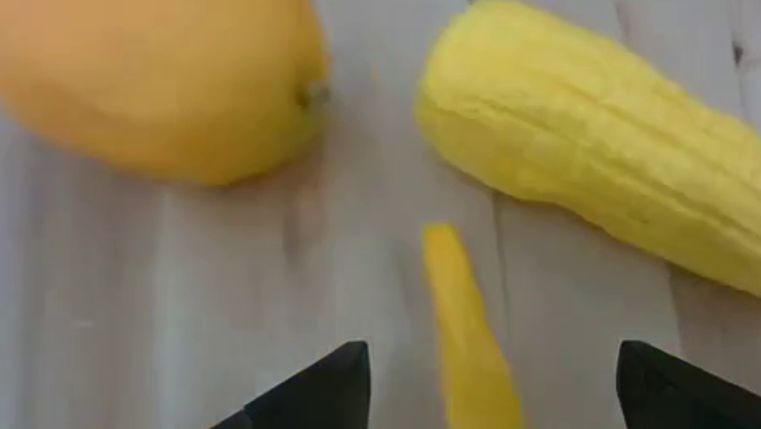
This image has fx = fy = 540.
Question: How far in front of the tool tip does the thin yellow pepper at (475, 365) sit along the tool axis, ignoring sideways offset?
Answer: ~1.1 centimeters

